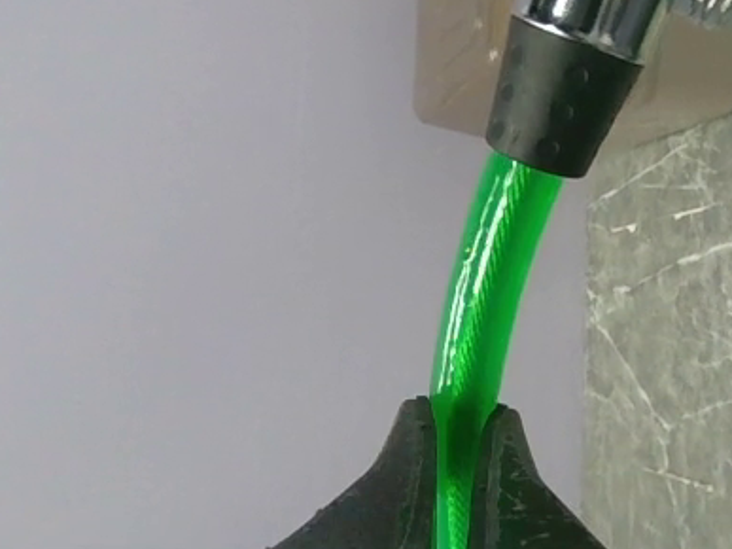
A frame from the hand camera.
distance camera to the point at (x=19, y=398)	72 cm
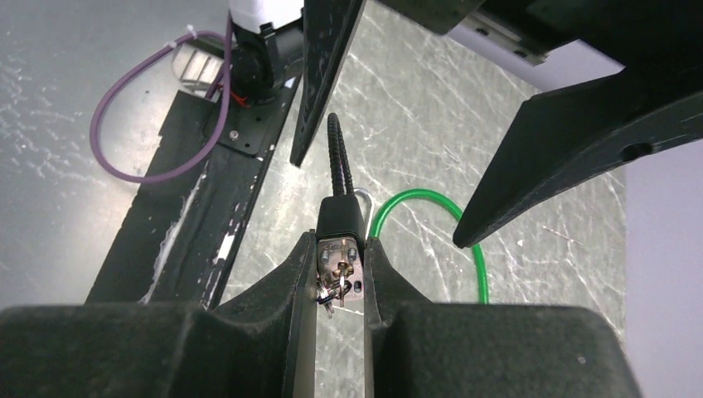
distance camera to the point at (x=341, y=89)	54 cm
